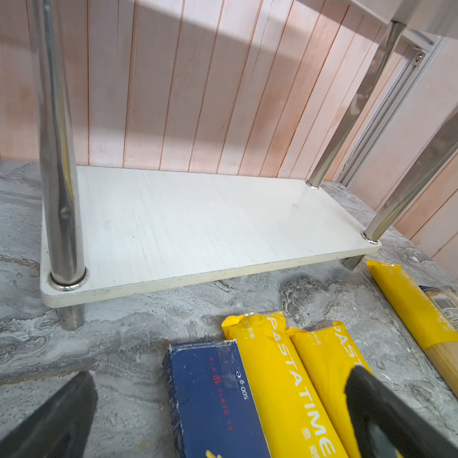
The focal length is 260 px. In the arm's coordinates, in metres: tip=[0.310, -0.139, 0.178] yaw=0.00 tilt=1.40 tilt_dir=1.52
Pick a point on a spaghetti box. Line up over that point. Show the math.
Spaghetti box: pixel (216, 423)
Spot straight below the gripper: below the image
Offset right in the image ~ 0.034 m
Offset up in the image ~ 0.032 m
Image right, in the arm's axes = (cos(yaw), sin(yaw)) = (cos(0.00), sin(0.00)) = (1.000, 0.000)
Image up, in the arm's axes = (-sin(yaw), cos(yaw)) = (0.000, 1.000)
Move = offset right * image right + offset up * image up = 0.034 * (1.000, 0.000) + 0.032 * (0.000, 1.000) = (0.034, 0.032) m
New position = tip + move = (0.310, -0.139) + (0.034, 0.032) = (0.344, -0.107) m
Length of the move = sqrt(0.034**2 + 0.032**2) = 0.047 m
Already lined up (within 0.02 m)? 0.047 >= 0.02, so no
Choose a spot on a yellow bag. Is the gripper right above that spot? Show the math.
Yellow bag: pixel (300, 433)
Spot straight below the gripper: below the image
Offset right in the image ~ 0.114 m
Offset up in the image ~ 0.036 m
Image right, in the arm's axes = (cos(yaw), sin(yaw)) = (cos(0.00), sin(0.00)) = (1.000, 0.000)
Image up, in the arm's axes = (-sin(yaw), cos(yaw)) = (0.000, 1.000)
Move = offset right * image right + offset up * image up = 0.114 * (1.000, 0.000) + 0.036 * (0.000, 1.000) = (0.114, 0.036) m
New position = tip + move = (0.310, -0.139) + (0.114, 0.036) = (0.424, -0.103) m
Length of the move = sqrt(0.114**2 + 0.036**2) = 0.120 m
Lined up (within 0.02 m)? 0.120 >= 0.02, so no
